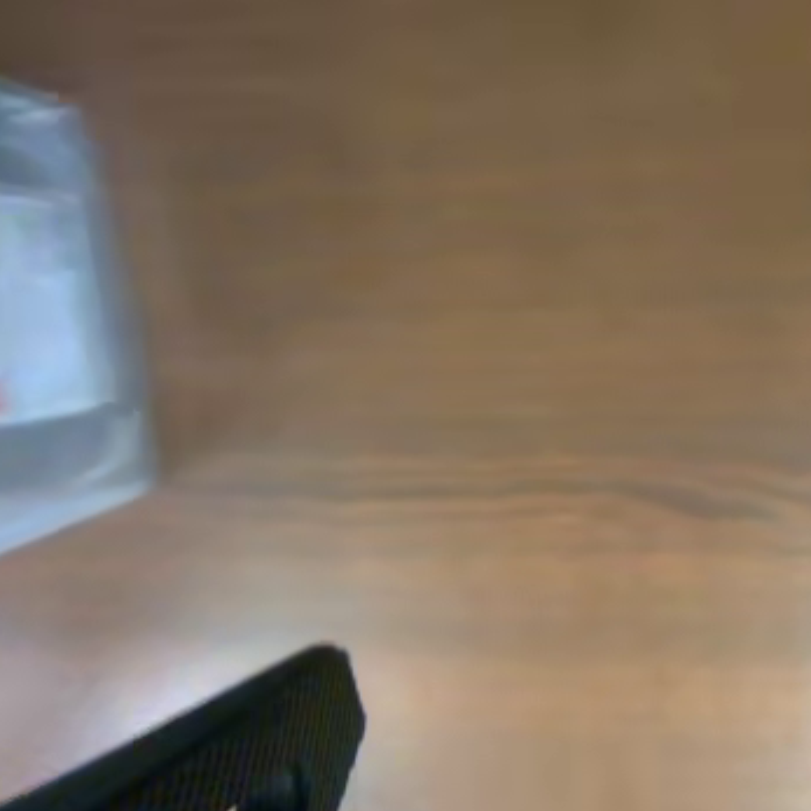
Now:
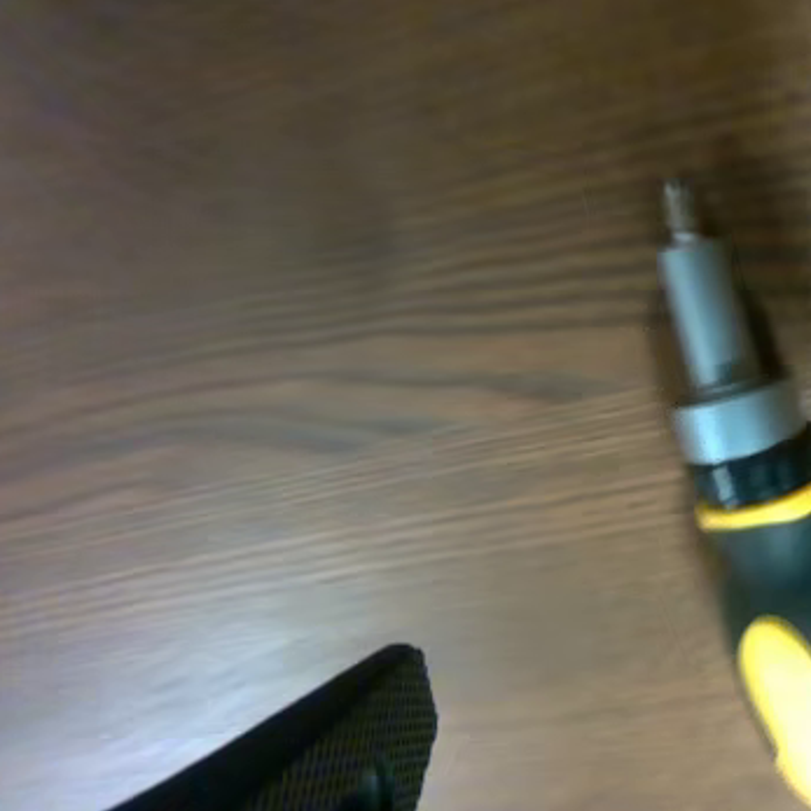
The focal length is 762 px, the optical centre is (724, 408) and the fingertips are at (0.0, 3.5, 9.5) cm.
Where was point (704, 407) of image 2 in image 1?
out of view
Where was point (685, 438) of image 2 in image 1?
out of view
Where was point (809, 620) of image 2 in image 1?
out of view
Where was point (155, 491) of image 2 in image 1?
[586, 518]
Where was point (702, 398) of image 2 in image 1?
out of view
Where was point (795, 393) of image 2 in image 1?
out of view
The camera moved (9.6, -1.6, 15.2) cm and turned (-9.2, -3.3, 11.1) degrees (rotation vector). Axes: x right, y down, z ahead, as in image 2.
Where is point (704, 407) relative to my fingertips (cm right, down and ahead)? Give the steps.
Match in image 1: out of view, so can't triangulate
Depth by eye ≈ 12.8 cm
Right of the camera = (x − centre x) × depth ÷ focal length = (704 − 724) × 12.8 ÷ 762 = -0.3 cm
Down from the camera = (y − centre y) × depth ÷ focal length = (407 − 408) × 12.8 ÷ 762 = 0.0 cm
From the fingertips = (right, down, depth) − fingertips = (-0.3, 0.0, 12.8) − (0.0, 3.5, 9.5) = (-0.3, -3.5, 3.3) cm
Would the fingertips close on that exact spot? no
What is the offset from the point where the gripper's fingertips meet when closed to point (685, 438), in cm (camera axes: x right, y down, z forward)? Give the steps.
Match in image 1: out of view, so can't triangulate
Depth by eye ≈ 13.2 cm
Right of the camera = (x − centre x) × depth ÷ focal length = (685 − 724) × 13.2 ÷ 762 = -0.7 cm
Down from the camera = (y − centre y) × depth ÷ focal length = (438 − 408) × 13.2 ÷ 762 = 0.5 cm
From the fingertips = (right, down, depth) − fingertips = (-0.7, 0.5, 13.2) − (0.0, 3.5, 9.5) = (-0.7, -3.0, 3.7) cm
Would the fingertips close on that exact spot? no
